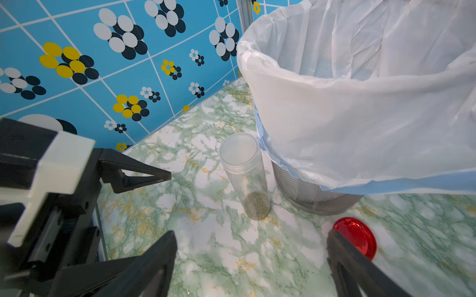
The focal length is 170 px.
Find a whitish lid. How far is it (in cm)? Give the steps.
Pixel: (240, 153)
Edge pixels: (234, 134), (245, 172)
Span in the image = sqrt((245 - 234)^2 + (172 - 134)^2) = 40 px
Physical span ≈ 5.4 cm
Distance = focal length * physical span / span in the image = 170 * 5.4 / 40 = 23.0 cm
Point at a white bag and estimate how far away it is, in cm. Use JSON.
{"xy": [359, 72], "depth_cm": 28.5}
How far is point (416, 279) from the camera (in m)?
0.245
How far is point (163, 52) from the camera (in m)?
0.535
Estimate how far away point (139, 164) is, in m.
0.214
